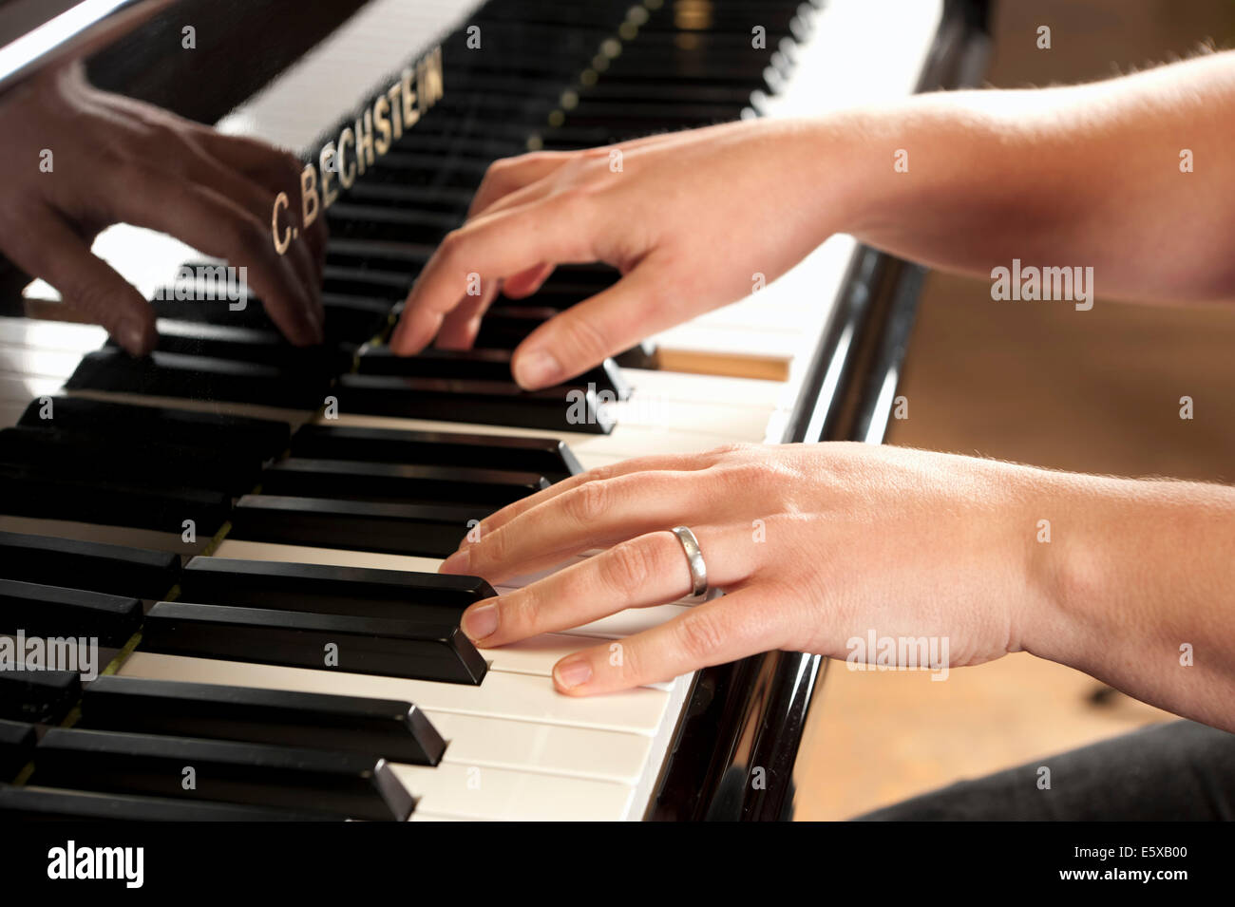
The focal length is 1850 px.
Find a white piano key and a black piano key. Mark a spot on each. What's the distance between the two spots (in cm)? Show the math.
White piano key: pixel (427, 695), depth ≈ 47.5 cm
Black piano key: pixel (220, 773), depth ≈ 44.4 cm
Gap in the image plane ≈ 4.9 cm
Depth gap = 47.5 − 44.4 = 3.1 cm
Straight-line distance = √(gap in the image plane² + depth gap²) = √(4.9² + 3.1²) = 5.8 cm
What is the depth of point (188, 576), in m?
0.502
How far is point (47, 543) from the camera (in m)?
0.467
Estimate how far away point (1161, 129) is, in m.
0.639
